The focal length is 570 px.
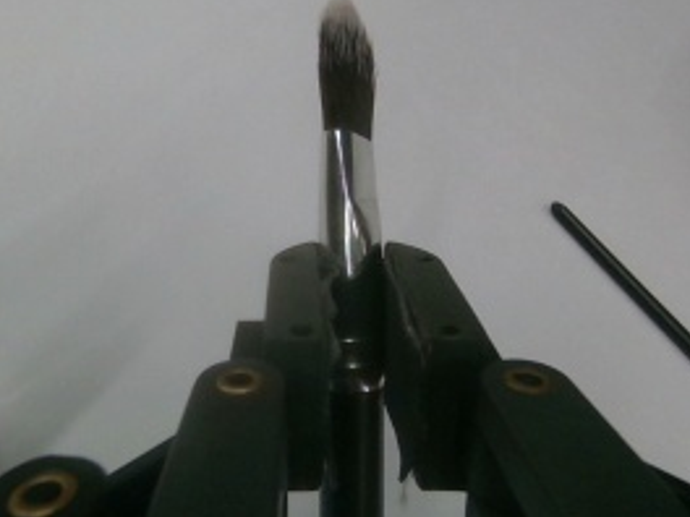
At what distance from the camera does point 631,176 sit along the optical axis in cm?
26.5

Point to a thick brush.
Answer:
(348, 139)

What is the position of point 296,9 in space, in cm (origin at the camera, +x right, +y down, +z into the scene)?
(-2.5, -12.8, 28.8)

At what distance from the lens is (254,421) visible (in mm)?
62

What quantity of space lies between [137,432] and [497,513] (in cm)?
12.5

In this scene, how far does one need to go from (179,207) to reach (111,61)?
88 millimetres

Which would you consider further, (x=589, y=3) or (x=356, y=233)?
(x=589, y=3)

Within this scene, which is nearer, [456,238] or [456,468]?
[456,468]

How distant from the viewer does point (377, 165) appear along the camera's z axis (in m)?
0.239

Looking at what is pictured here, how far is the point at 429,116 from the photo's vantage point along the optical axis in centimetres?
26.2

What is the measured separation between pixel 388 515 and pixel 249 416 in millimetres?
118

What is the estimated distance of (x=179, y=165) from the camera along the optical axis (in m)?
0.218

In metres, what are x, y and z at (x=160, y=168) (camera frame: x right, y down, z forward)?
(-0.072, -0.035, 0.216)

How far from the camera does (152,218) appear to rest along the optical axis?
0.203m

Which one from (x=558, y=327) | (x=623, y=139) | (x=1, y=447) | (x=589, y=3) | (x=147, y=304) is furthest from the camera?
(x=589, y=3)

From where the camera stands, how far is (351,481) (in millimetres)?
86

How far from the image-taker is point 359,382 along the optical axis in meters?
0.088

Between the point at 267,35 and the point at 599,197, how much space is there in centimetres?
17.0
